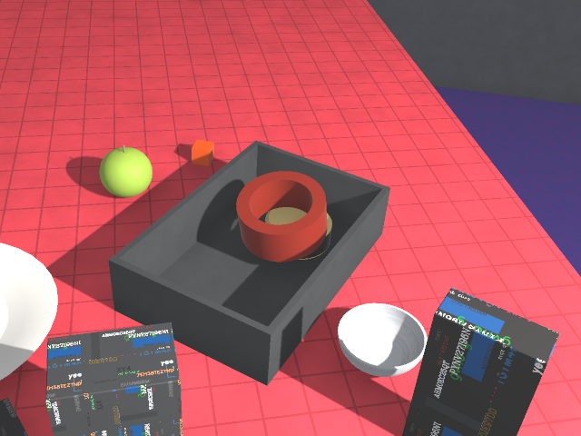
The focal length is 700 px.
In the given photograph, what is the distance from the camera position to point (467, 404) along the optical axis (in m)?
0.607

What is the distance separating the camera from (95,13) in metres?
1.472

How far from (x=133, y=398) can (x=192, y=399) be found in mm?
186

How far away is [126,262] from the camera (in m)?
0.744

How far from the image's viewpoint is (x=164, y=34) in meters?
1.406

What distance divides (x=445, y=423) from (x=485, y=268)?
30.4 centimetres

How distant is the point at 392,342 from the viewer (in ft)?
2.535

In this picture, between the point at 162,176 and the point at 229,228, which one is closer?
the point at 229,228

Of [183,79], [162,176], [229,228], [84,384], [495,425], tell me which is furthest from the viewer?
[183,79]

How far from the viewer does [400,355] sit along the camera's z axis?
0.759 meters

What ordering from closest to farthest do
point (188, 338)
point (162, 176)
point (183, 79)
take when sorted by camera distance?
1. point (188, 338)
2. point (162, 176)
3. point (183, 79)

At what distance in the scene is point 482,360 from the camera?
0.573 metres

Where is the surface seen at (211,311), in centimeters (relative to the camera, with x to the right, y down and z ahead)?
(-7.9, 9.3, 70.2)

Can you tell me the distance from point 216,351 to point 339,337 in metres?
0.130

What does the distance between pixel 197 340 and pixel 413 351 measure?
0.230 m

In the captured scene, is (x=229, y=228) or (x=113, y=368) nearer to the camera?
(x=113, y=368)

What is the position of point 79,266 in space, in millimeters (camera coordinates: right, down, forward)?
(-254, 58, 844)

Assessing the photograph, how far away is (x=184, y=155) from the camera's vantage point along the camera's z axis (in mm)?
1055

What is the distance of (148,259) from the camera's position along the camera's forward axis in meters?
0.802

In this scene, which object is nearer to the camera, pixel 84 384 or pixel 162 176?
pixel 84 384

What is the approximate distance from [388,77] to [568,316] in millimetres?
633

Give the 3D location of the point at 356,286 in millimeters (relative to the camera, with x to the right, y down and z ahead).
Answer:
(79, 83, 848)

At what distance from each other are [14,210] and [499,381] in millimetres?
653
